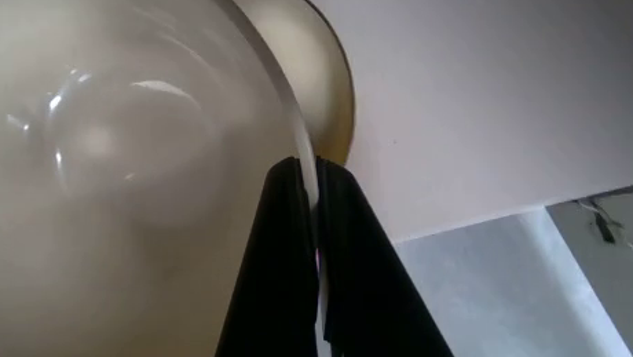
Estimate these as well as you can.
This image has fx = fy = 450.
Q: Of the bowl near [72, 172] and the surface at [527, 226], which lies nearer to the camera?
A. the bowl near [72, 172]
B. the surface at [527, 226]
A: A
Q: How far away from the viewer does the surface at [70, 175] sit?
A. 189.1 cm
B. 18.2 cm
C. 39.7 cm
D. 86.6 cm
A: B
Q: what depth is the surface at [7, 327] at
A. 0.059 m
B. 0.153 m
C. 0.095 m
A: B
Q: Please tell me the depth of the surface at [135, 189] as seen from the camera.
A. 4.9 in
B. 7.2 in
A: B
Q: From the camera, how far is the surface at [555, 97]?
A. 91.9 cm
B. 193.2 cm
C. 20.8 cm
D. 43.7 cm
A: C
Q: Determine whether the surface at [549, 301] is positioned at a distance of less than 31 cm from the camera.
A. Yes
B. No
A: B
